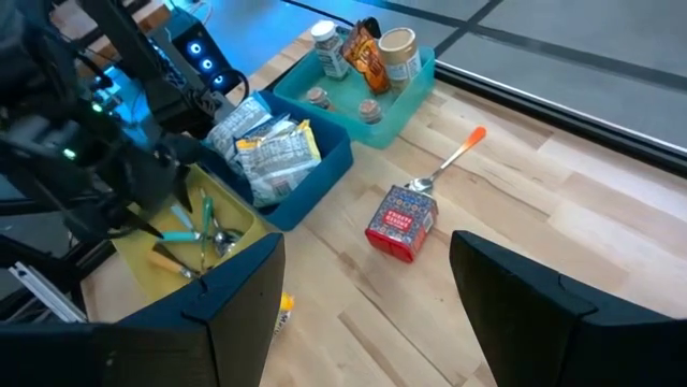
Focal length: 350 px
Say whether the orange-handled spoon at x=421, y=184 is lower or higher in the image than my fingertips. higher
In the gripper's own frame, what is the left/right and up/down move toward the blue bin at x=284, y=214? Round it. 9 centimeters to the left, then 16 centimeters down
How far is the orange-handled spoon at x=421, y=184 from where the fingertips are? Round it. around 41 centimeters
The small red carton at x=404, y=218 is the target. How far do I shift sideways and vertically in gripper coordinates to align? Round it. 7 centimeters to the right, then 13 centimeters down
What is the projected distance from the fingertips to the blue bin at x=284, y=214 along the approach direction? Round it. around 37 centimeters
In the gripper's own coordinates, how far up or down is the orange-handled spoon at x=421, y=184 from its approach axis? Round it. 11 centimeters down
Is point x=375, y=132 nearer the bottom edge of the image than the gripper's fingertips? no
